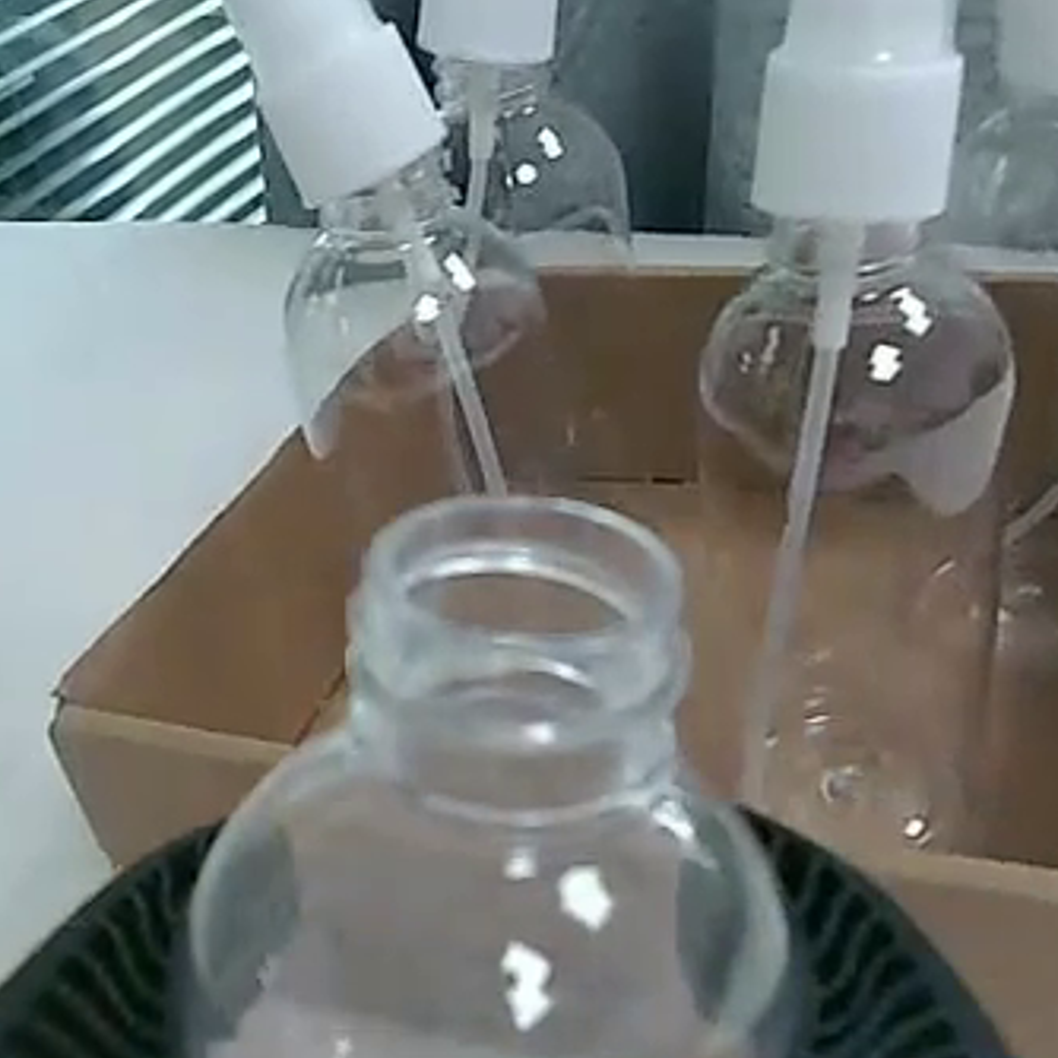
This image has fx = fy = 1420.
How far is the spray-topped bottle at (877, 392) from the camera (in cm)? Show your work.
Actual size ≈ 3.9 cm
Endpoints: (701, 392), (1012, 392)
Size in pixels = 1012 - 701 = 311 px
Depth = focal length × actual size / size in pixels = 1420 × 3.9 / 311 = 17.8 cm
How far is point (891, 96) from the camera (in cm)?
15.3
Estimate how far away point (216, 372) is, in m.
0.486
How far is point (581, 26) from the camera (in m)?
0.441
